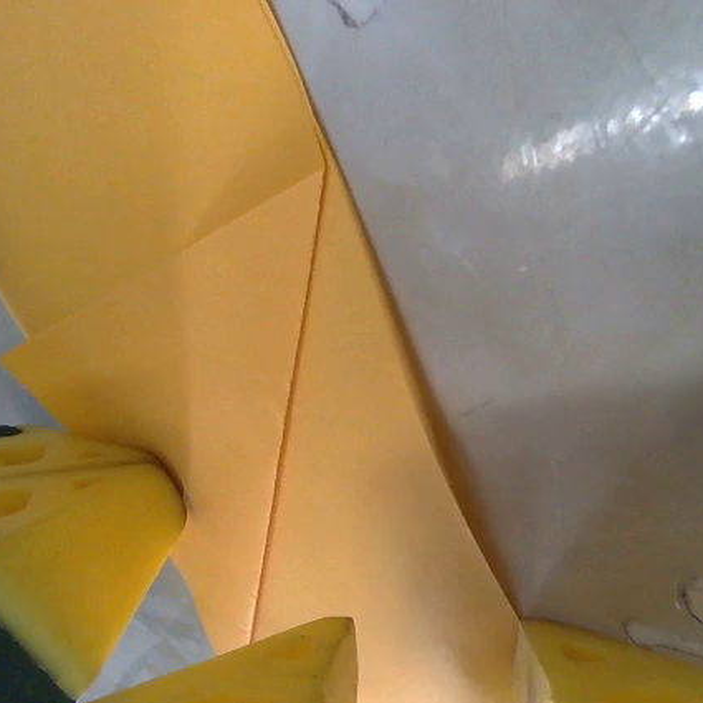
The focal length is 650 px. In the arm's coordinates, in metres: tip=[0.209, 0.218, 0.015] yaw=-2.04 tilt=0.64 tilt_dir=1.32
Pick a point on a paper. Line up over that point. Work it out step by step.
Paper: pixel (384, 548)
Where the gripper would land: (460, 621)
Offset right in the picture ≈ -0.014 m
Offset up in the picture ≈ 0.008 m
Picture right, in the arm's axes = (cos(yaw), sin(yaw)) = (cos(-2.04), sin(-2.04)) = (-0.452, -0.892)
Picture up, in the arm's axes = (-sin(yaw), cos(yaw)) = (0.892, -0.452)
Move = offset right × picture right + offset up × picture up = -0.014 × (-0.452, -0.892) + 0.008 × (0.892, -0.452) = (0.013, 0.009) m
New position = tip + move = (0.209, 0.218) + (0.013, 0.009) = (0.222, 0.227) m
Length of the move = √(0.013² + 0.009²) = 0.016 m
Lined up already (within 0.02 m)? 0.016 < 0.02, so yes
